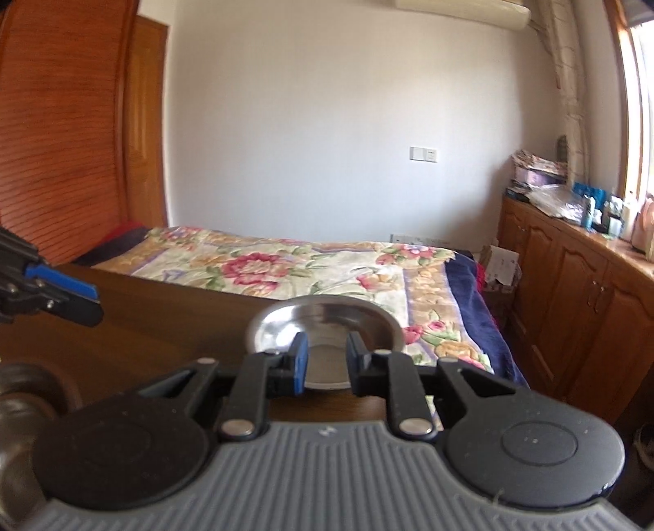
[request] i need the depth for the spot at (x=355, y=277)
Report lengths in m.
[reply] 1.048 meters
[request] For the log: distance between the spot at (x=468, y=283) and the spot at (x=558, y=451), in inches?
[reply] 42.7 inches
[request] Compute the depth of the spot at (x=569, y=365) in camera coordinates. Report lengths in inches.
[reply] 34.9 inches
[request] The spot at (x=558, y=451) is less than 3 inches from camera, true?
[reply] yes
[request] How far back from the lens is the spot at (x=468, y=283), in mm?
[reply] 1021 millimeters
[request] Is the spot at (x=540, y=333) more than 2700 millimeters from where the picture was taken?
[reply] no
